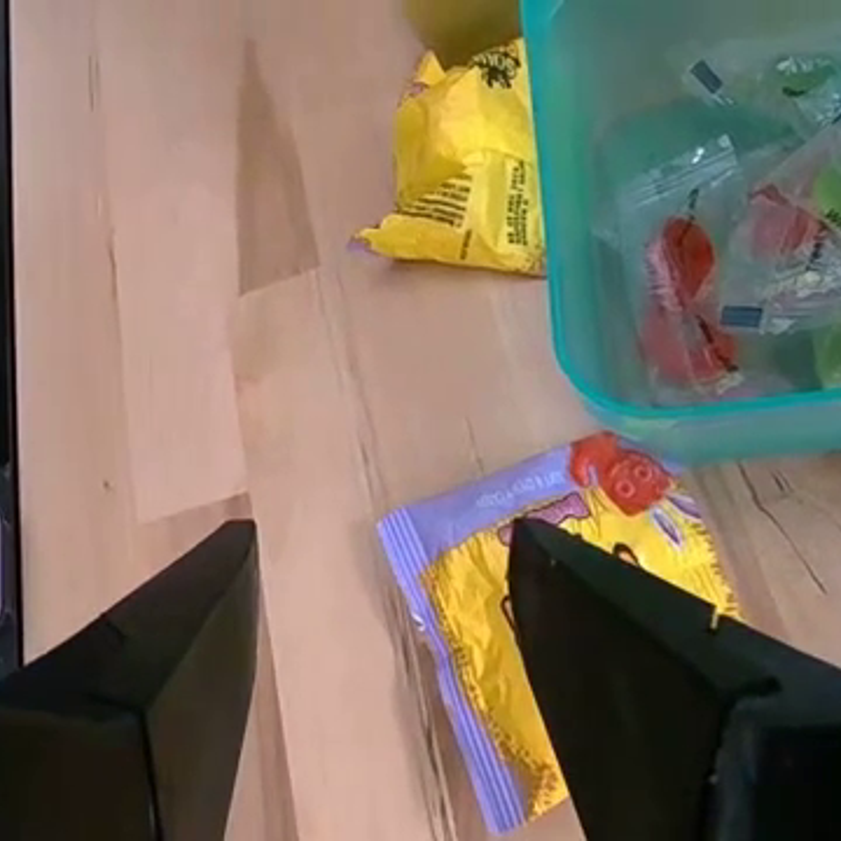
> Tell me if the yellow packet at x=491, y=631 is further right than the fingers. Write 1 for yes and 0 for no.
1
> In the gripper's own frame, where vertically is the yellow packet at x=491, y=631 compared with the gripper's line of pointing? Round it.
Down: 6 cm.
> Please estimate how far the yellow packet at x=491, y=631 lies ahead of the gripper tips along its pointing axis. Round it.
6 cm.
